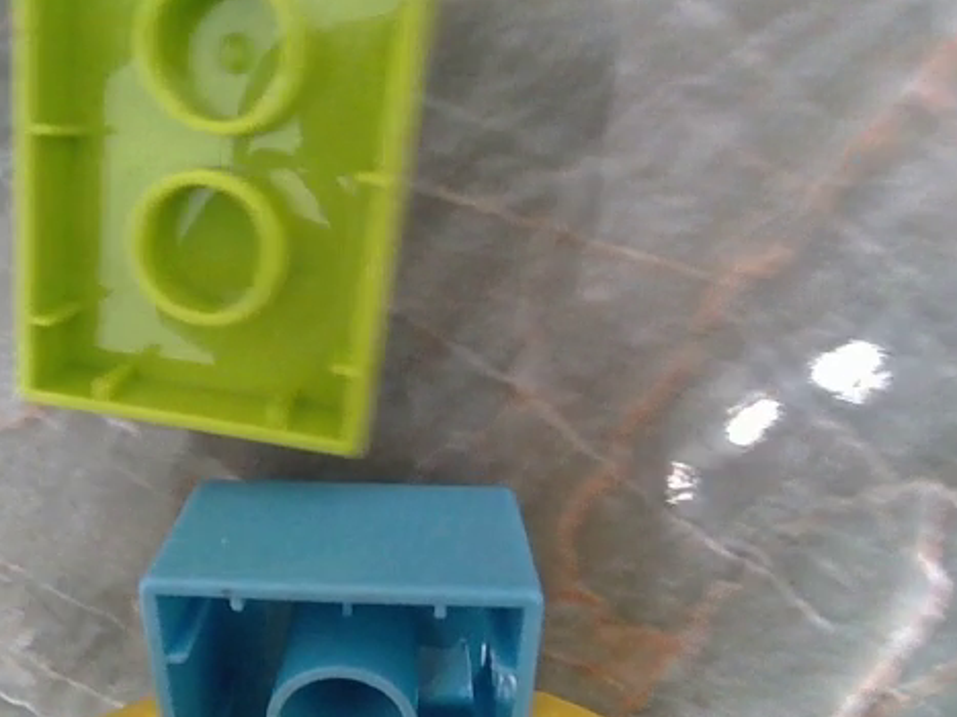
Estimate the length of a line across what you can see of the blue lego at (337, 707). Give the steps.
Real size ≈ 3.1 cm
Edges: (160, 707), (529, 707)
Size in the image = 529 - 160 = 369 px
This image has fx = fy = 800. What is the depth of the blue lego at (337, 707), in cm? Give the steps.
Depth = focal length · real size / size in the image = 800 · 3.1 / 369 = 6.7 cm
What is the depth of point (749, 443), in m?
0.083
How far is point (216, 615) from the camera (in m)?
0.077
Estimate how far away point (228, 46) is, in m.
0.066
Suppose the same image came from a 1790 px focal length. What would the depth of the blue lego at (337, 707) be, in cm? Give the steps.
Depth = focal length · real size / size in the image = 1790 · 3.1 / 369 = 15.0 cm
